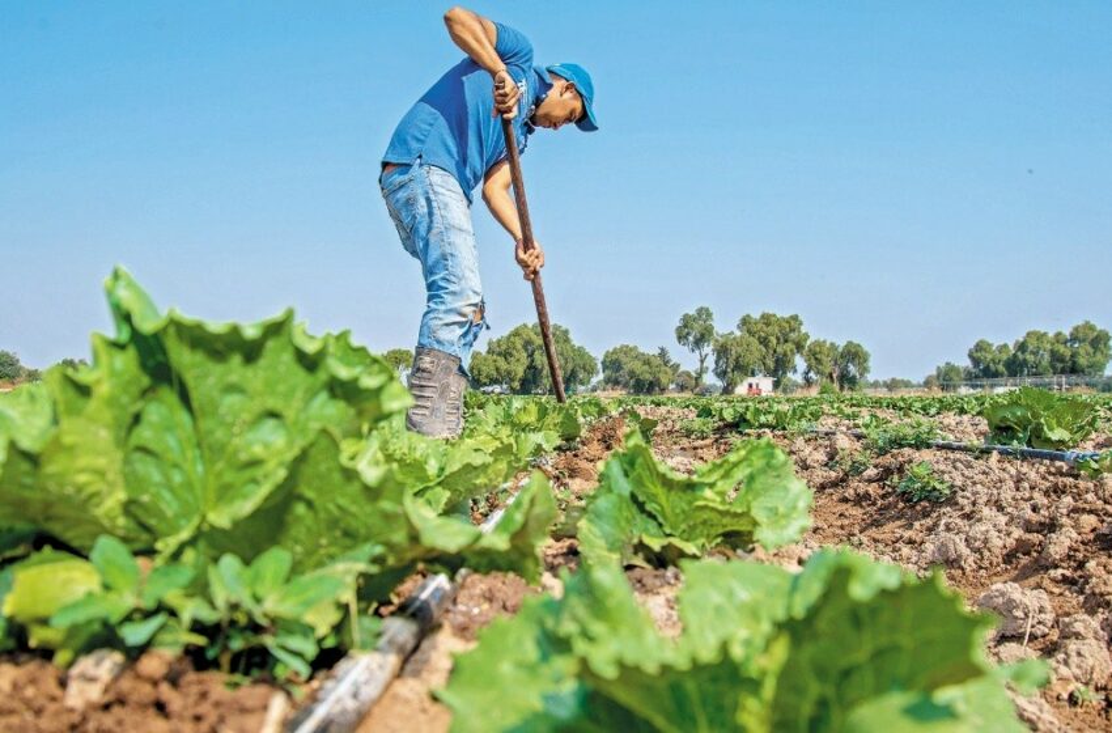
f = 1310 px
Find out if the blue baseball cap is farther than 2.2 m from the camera yes
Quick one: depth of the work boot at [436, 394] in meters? 4.14
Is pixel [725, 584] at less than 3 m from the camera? yes
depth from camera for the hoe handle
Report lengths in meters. 4.50
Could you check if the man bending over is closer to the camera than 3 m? no
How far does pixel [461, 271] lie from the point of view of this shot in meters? 4.10
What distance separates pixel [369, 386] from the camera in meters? 2.40
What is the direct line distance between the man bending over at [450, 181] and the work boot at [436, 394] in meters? 0.68
